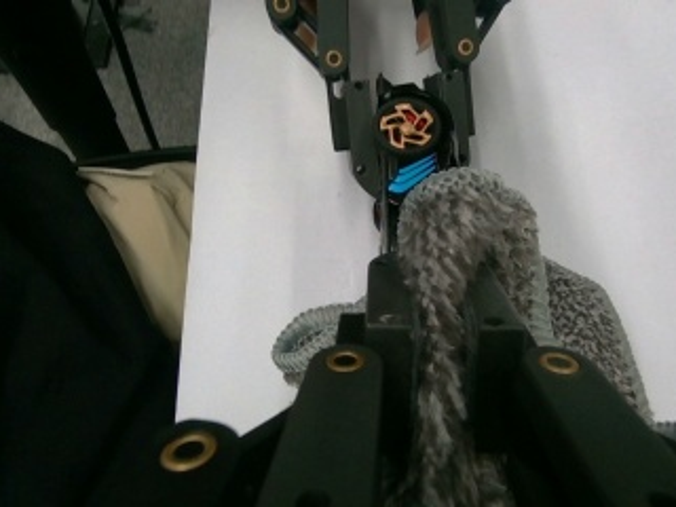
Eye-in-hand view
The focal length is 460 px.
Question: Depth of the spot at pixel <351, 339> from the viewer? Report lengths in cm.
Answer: about 8.2 centimeters

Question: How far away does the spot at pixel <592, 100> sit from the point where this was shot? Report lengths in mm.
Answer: about 217 millimeters

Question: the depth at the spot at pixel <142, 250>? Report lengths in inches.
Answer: about 12.2 inches

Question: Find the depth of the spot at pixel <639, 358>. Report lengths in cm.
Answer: about 17.1 centimeters

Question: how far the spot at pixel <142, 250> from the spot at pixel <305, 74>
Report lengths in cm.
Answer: about 15.8 centimeters

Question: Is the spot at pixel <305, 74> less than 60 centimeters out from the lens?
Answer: yes

